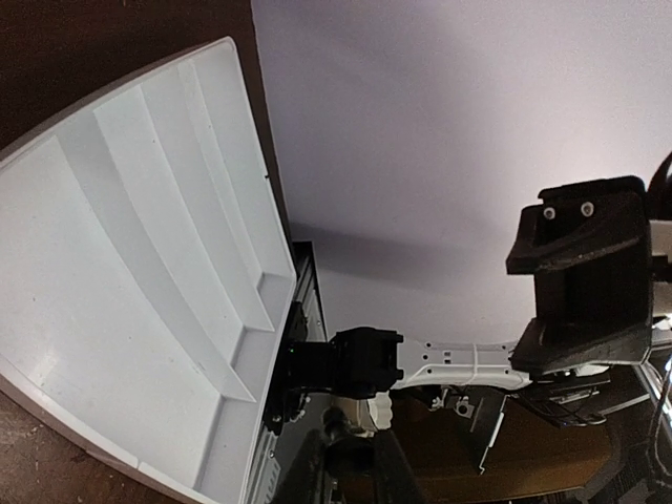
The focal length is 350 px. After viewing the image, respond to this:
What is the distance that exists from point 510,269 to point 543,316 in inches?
3.28

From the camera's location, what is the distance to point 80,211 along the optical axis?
0.483 ft

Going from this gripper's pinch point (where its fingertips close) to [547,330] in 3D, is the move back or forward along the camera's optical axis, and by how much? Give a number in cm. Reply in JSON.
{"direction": "forward", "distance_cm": 6.1}

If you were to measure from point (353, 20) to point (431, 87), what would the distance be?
5.56 inches

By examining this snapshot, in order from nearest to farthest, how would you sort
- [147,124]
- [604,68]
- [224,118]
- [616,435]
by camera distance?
[147,124] < [224,118] < [604,68] < [616,435]

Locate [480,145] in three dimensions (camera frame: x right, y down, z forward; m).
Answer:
(0.197, -0.170, 0.472)

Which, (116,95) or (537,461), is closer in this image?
(116,95)

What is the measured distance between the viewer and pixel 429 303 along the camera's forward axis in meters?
0.64

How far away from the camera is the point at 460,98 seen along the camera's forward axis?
43.9 cm

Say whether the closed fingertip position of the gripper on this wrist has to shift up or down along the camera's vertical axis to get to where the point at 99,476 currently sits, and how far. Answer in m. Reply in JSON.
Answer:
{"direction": "down", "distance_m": 0.066}

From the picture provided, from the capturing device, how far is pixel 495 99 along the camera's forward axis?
43.2cm

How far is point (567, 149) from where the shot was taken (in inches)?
17.79

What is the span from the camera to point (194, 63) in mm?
241

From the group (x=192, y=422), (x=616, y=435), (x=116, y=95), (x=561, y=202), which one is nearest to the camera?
(x=116, y=95)

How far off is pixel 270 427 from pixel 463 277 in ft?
1.33

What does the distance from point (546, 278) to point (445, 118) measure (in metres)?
0.36

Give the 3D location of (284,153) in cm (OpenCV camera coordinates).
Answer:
(-9.1, -16.2, 50.7)

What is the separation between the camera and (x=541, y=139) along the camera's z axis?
0.45 m

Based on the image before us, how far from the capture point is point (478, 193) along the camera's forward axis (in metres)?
0.52

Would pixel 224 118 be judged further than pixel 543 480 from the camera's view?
No

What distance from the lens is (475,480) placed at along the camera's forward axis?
2281 millimetres

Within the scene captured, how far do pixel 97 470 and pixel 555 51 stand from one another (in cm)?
64.7

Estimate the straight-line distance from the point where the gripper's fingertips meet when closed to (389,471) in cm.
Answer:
2.5

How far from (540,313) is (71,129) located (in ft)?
0.85

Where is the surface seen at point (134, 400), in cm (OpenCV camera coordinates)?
(-12.9, 8.5, 18.0)

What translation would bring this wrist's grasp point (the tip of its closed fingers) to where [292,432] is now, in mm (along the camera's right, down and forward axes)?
(-77, 189, 370)

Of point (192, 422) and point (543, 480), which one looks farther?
point (543, 480)
